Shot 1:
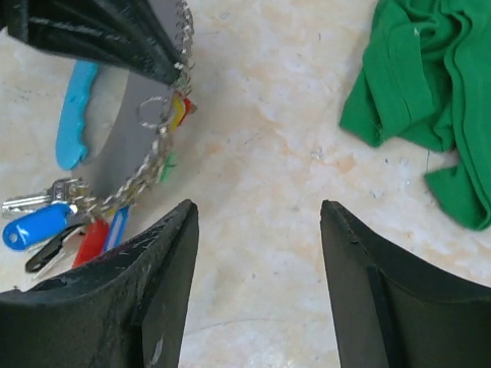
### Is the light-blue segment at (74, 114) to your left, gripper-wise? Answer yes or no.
Yes.

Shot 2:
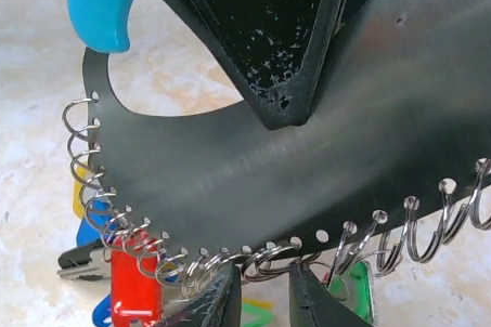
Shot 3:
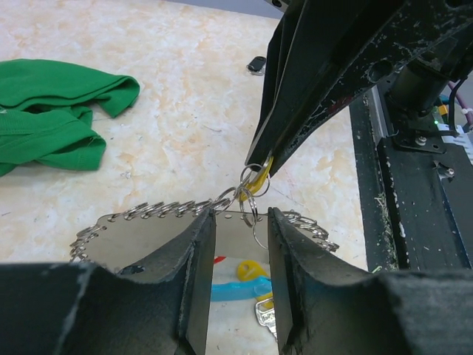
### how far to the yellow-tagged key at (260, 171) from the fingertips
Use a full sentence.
Distance from the claw tips to the yellow-tagged key at (260, 171) is estimated at 2.5 cm.

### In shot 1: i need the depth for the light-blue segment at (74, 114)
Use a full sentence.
Seen from the camera, the light-blue segment at (74, 114) lies at a depth of 30.4 cm.

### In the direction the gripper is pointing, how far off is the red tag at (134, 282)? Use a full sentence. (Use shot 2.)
Measured along the approach axis, the fingertips are short of the red tag at (134, 282) by 1.2 cm.

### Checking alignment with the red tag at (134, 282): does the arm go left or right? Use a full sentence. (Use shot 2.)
Aligning the TCP with the red tag at (134, 282) requires a shift to the left.

